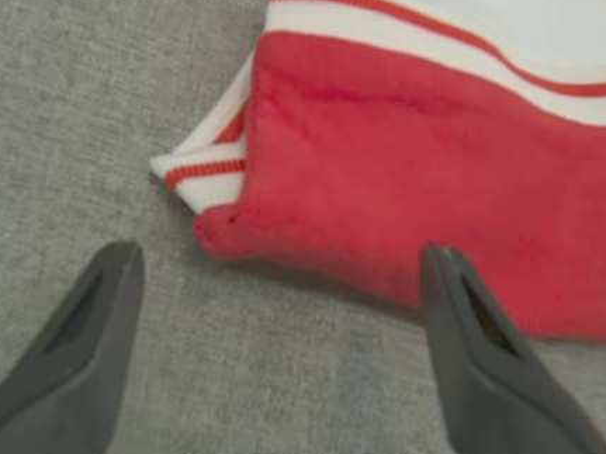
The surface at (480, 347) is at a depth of 8.4 cm.
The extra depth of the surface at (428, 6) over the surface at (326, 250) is 2.6 cm.
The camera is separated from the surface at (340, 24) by 13.0 cm.
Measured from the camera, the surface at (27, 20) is 12.3 cm away.
